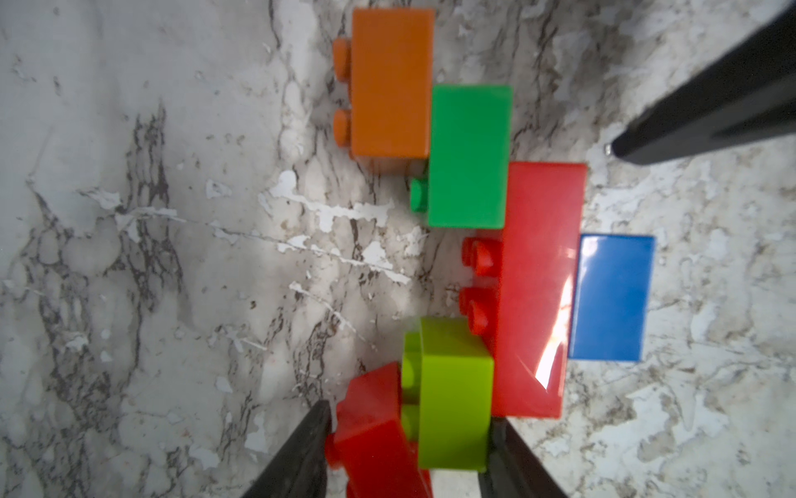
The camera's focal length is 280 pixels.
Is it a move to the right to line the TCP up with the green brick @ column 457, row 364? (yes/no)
yes
